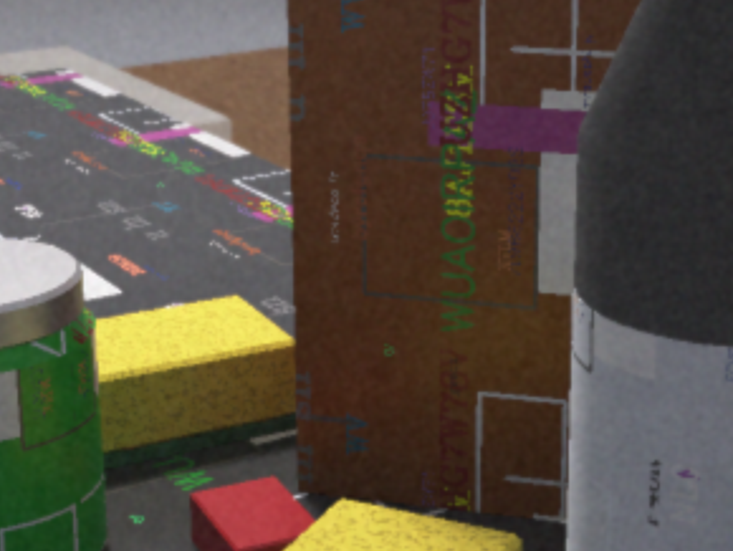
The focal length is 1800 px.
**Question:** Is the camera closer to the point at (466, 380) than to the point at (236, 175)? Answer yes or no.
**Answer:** yes

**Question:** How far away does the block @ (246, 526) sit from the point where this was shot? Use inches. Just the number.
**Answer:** 23.3

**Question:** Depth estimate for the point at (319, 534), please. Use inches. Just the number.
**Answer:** 22.0

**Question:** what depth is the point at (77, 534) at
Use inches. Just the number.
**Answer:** 23.2

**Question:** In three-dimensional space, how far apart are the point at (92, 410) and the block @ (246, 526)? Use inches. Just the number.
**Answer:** 2.5

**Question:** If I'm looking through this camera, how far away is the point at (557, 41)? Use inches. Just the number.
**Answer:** 22.7

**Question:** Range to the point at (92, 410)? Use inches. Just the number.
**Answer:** 23.2

